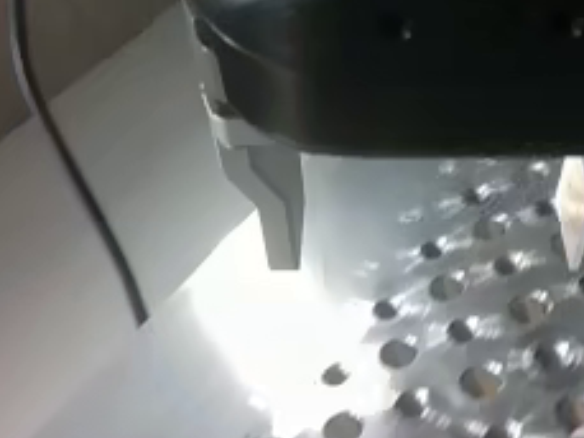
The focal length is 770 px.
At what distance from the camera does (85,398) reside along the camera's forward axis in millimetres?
188

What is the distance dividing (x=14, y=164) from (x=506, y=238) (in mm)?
2140

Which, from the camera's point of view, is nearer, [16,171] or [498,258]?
[498,258]

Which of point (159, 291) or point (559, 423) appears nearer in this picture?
point (559, 423)

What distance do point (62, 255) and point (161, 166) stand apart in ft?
1.005

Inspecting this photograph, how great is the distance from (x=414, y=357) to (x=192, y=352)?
0.056m

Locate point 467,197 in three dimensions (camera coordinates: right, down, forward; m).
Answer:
(0.043, -0.005, 0.188)

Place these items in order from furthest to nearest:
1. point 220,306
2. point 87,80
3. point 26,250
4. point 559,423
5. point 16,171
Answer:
point 87,80
point 16,171
point 26,250
point 220,306
point 559,423

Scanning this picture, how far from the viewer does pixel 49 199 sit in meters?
1.916

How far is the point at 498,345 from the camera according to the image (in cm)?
15.0

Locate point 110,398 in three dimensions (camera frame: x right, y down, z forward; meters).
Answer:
(-0.042, 0.042, 0.185)

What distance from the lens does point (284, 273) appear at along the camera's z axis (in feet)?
0.638

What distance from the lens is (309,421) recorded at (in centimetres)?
15.5

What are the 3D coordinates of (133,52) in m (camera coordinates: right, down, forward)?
(-0.489, -0.522, 2.499)

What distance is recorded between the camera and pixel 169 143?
1909 mm

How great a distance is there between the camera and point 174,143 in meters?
1.897

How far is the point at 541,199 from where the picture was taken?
0.580 ft

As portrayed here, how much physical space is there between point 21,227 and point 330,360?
1.798 m

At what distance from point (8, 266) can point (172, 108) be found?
0.582 m

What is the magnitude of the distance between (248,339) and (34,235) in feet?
5.623

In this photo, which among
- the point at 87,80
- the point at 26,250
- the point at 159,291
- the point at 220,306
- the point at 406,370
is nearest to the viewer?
the point at 406,370

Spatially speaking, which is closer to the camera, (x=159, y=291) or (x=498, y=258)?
(x=498, y=258)

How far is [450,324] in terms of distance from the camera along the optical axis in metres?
0.159
